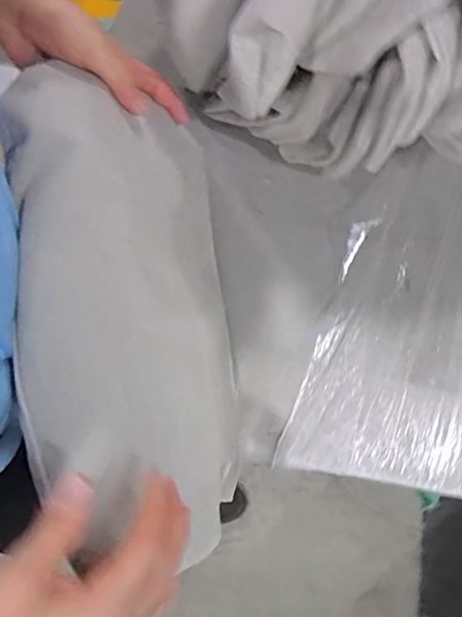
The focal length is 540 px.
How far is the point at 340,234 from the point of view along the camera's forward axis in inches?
24.68

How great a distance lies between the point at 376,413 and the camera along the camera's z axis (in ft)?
1.889

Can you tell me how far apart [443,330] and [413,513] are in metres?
0.796

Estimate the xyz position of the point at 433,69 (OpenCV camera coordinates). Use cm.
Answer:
(16.1, -19.0, 40.5)

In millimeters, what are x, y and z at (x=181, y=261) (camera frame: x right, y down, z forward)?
(-46, -47, 537)

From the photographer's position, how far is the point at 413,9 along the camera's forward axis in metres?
0.381

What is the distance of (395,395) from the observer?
58.0 cm

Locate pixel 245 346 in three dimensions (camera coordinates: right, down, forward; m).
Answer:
(0.019, 0.041, 0.604)

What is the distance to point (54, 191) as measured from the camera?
432mm

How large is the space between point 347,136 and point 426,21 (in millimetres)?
142

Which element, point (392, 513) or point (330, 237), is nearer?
point (330, 237)

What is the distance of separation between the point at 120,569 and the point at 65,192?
0.897ft

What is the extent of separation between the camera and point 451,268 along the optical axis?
60.4 centimetres

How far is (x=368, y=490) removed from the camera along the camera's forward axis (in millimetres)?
1275

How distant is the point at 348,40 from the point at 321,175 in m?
0.218

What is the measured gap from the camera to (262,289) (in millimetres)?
621

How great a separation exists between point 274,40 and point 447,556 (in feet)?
3.771

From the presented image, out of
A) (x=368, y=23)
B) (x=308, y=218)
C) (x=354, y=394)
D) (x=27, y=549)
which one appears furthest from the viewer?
(x=308, y=218)

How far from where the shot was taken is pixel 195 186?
59.2 centimetres

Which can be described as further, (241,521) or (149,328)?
(241,521)

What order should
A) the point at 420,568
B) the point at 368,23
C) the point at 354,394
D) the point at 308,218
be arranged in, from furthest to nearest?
the point at 420,568 > the point at 308,218 > the point at 354,394 > the point at 368,23

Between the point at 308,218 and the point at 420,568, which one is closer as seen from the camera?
the point at 308,218

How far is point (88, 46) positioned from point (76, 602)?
419 millimetres
